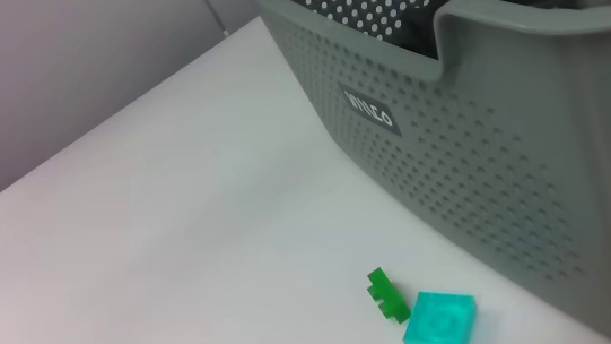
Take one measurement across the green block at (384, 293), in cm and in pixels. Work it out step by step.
Physical size ≈ 3.4 cm
Endpoints: (371, 273), (404, 322)
Apparent size = √((404 − 371)² + (322 − 273)²) = 59 px
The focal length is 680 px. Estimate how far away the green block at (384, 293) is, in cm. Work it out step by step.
Depth = focal length × physical size ÷ apparent size = 680 × 3.4 ÷ 59 = 39.2 cm
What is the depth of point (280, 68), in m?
0.660
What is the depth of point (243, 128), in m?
0.606
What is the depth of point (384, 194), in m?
0.468
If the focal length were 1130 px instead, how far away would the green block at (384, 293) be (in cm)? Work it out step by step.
Depth = focal length × physical size ÷ apparent size = 1130 × 3.4 ÷ 59 = 65.1 cm
